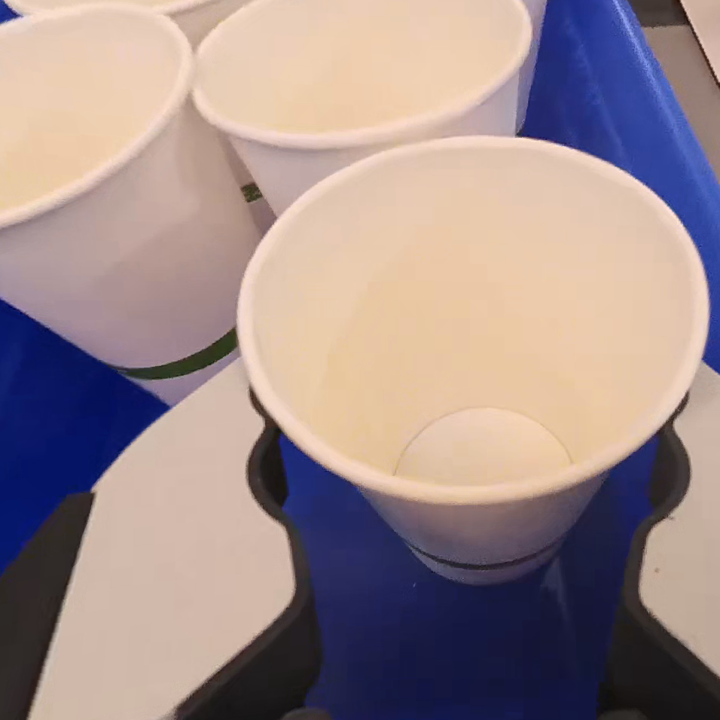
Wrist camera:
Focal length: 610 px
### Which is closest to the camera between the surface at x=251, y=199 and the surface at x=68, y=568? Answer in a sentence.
It's the surface at x=68, y=568.

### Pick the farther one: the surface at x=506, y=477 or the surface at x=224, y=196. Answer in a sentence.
The farther one is the surface at x=224, y=196.

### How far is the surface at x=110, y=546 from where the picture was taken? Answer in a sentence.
It's about 0.085 m away.

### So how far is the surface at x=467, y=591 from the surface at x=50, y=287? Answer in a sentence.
They're about 0.146 m apart.

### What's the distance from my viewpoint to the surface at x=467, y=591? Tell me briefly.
Roughly 0.188 m.

